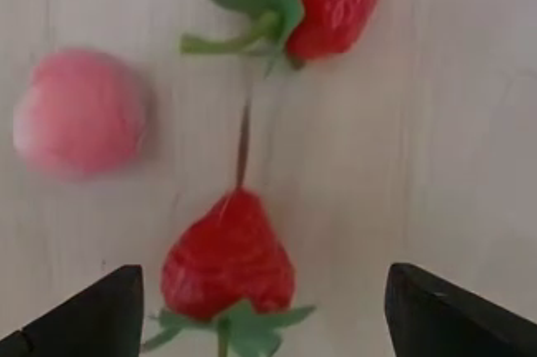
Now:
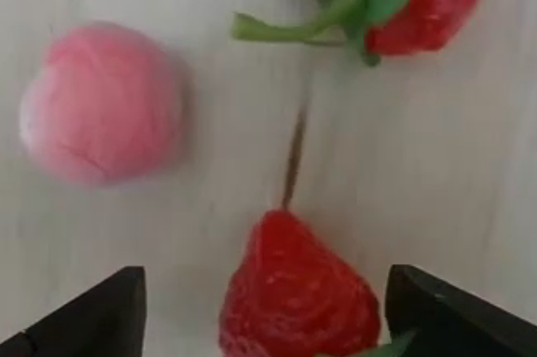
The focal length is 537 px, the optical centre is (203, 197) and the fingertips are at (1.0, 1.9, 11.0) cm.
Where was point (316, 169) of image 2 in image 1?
[261, 155]
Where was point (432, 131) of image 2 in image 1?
[352, 118]
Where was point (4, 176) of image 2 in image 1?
out of view
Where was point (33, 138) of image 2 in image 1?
[24, 144]
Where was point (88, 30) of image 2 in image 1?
[65, 54]
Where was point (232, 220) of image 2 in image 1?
[193, 203]
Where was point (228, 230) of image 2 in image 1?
[191, 211]
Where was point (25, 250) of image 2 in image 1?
[20, 243]
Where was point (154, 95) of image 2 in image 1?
[122, 104]
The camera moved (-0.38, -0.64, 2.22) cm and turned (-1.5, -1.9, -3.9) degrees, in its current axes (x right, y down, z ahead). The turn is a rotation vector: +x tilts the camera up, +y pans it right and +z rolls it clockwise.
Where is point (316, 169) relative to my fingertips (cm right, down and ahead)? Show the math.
Match in image 1: (261, 155)
Lens distortion: small
Without the rotation = (261, 155) rotated by (1.5, 1.9, 3.9) degrees = (282, 145)
Shift in x = 282 − 316 = -34 px
Pixels from centre = 282 − 203 = 79 px
Depth = (focal length × move right − pixels from centre × move ahead) / shift = (537 × (-0.38) − 79 × 2.22) / (-34) = (-204.06 − 175.38) / (-34) = -379.44 / (-34) = 11.2 cm
Right of the camera = (x − centre x) × depth / focal length = (316 − 203) × 11.2 / 537 = 2.4 cm
Down from the camera = (y − centre y) × depth / focal length = (169 − 197) × 11.2 / 537 = -0.6 cm
Offset = (right, down, depth) − fingertips = (2.4, -0.6, 11.2) − (1.0, 1.9, 11.0) = (1.4, -2.5, 0.2) cm
Is that point where the fingertips would close? no
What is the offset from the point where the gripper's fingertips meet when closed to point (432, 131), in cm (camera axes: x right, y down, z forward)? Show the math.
Match in image 1: (352, 118)
Lens distortion: small
Without the rotation = (352, 118) rotated by (1.5, 1.9, 3.9) degrees = (378, 114)
Shift in x = 378 − 432 = -54 px
Pixels from centre = 378 − 203 = 175 px
Depth = (focal length × move right − pixels from centre × move ahead) / shift = (537 × (-0.38) − 175 × 2.22) / (-54) = (-204.06 − 388.5) / (-54) = -592.56 / (-54) = 11.0 cm
Right of the camera = (x − centre x) × depth / focal length = (432 − 203) × 11.0 / 537 = 4.7 cm
Down from the camera = (y − centre y) × depth / focal length = (131 − 197) × 11.0 / 537 = -1.4 cm
Offset = (right, down, depth) − fingertips = (4.7, -1.4, 11.0) − (1.0, 1.9, 11.0) = (3.7, -3.3, 0.0) cm
Is that point where the fingertips would close? no
